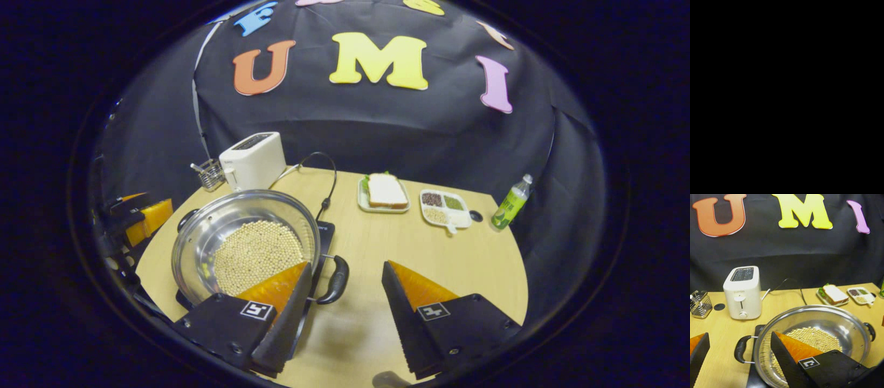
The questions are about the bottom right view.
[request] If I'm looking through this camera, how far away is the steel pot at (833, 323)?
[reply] 12.8 in.
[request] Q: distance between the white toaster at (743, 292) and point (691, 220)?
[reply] 21.6 in.
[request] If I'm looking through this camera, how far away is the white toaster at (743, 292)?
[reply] 13.9 in.
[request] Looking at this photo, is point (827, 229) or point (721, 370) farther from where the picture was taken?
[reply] Point (827, 229).
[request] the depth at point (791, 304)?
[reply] 20.9 in.
